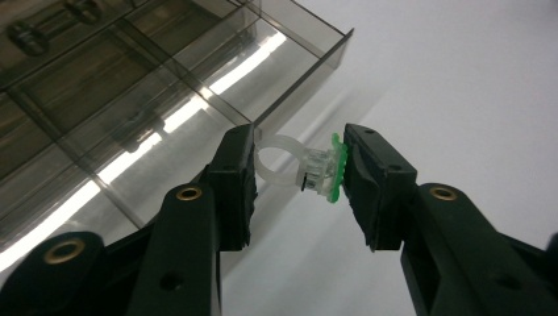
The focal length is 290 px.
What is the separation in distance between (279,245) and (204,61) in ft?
0.451

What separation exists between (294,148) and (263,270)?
84 mm

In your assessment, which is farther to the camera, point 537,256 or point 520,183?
point 520,183

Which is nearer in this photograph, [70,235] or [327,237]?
[70,235]

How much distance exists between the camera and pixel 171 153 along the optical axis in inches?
7.37

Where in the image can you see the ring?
[321,170]

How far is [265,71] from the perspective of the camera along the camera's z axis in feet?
0.717

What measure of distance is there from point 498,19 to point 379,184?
0.262m

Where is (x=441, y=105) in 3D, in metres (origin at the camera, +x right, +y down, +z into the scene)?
(0.115, -0.037, 0.201)

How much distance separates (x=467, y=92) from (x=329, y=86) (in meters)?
0.100

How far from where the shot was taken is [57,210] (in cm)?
17.1

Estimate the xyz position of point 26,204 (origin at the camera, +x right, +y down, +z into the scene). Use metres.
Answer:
(-0.145, 0.027, 0.163)

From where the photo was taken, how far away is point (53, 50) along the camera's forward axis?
12.6cm

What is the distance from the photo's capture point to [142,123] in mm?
193

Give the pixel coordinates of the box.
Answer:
(130,84)

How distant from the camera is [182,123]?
19.8 cm

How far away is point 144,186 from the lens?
177 mm

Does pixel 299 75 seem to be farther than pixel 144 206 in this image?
Yes

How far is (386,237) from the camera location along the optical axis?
0.079m
